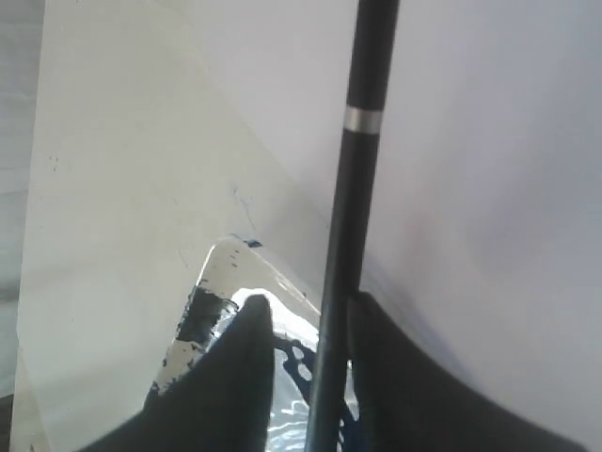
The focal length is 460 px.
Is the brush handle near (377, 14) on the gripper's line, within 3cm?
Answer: No
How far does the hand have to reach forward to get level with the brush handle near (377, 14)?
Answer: 1.2cm along the approach axis.
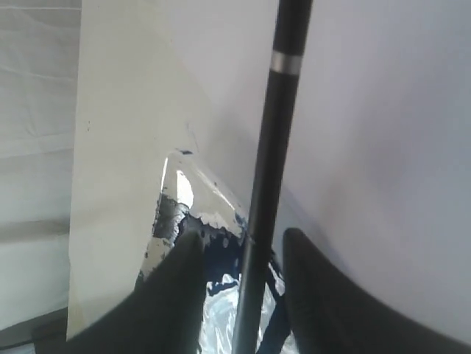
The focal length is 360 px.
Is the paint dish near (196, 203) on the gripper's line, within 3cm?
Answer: No
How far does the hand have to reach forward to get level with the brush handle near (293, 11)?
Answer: 0.9cm along the approach axis.
